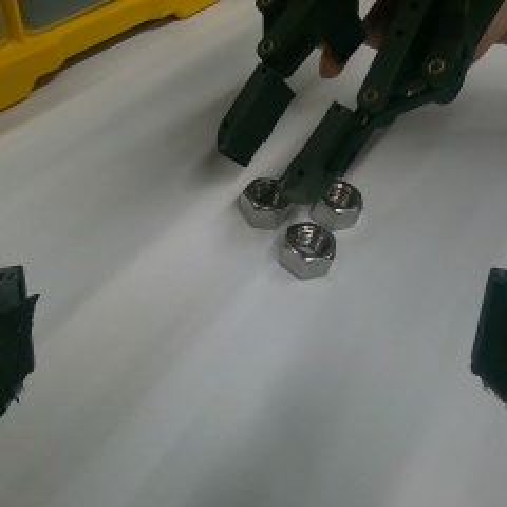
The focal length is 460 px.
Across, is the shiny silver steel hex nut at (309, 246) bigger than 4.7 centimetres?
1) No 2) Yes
1) No
